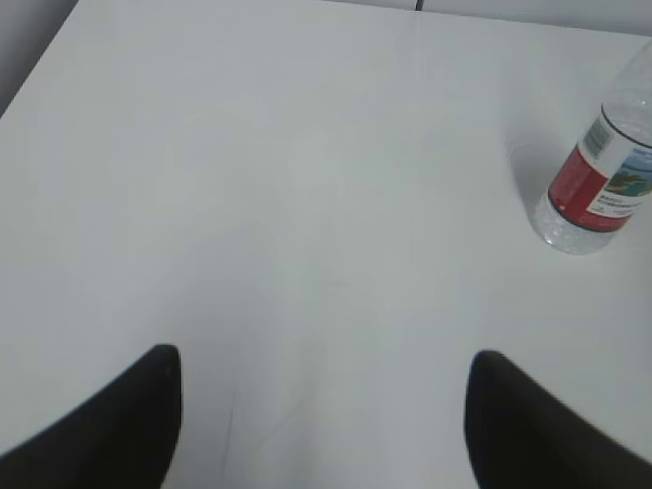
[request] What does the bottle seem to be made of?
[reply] clear plastic
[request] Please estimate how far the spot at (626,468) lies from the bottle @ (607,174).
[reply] 34.5 cm
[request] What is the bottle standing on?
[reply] a smooth white tabletop
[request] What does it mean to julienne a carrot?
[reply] cut it into thin strips
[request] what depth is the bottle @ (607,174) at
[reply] 37.2 cm
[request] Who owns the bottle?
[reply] I can't tell from the photo who owns the bottle.
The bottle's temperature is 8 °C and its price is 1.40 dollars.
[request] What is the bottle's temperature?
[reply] 8 °C
